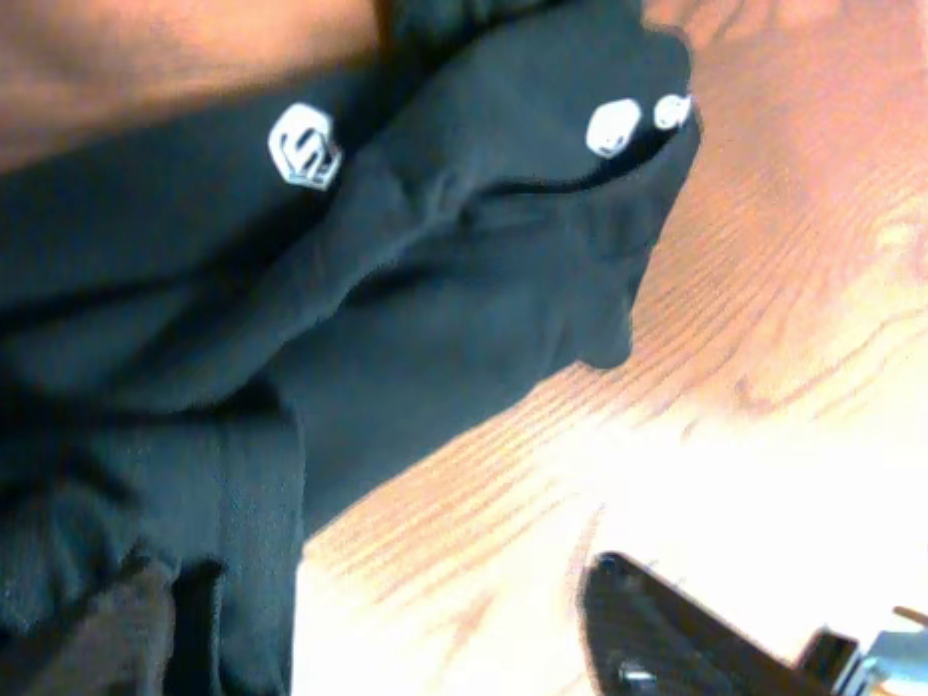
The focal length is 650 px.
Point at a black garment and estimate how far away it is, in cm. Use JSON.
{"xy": [64, 361], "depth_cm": 14.6}
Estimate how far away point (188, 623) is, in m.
0.141
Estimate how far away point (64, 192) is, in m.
0.158
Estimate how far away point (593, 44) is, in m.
0.198
